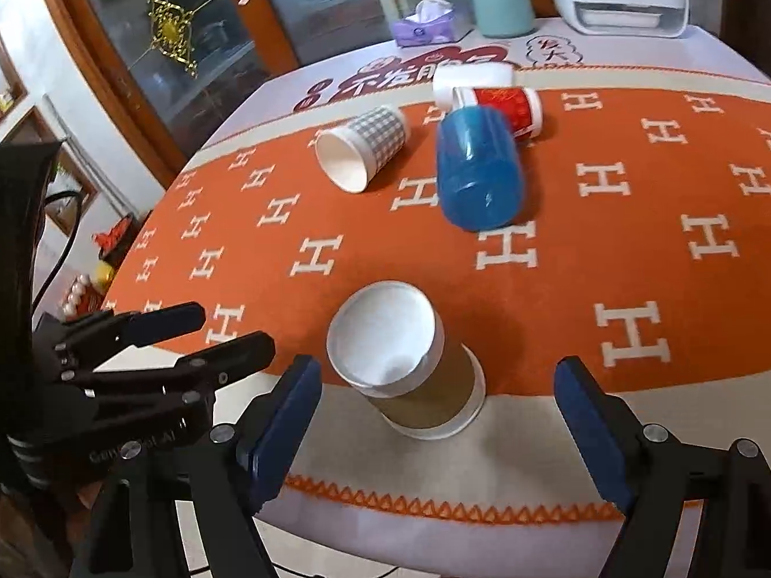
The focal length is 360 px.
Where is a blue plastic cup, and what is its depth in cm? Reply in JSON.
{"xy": [481, 182], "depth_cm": 25.1}
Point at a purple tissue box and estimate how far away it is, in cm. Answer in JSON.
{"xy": [452, 26], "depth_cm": 59.4}
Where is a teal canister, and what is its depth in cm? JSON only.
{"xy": [503, 13], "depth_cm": 53.8}
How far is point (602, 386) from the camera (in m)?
0.195
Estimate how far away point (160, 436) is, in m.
0.078
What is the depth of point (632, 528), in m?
0.048
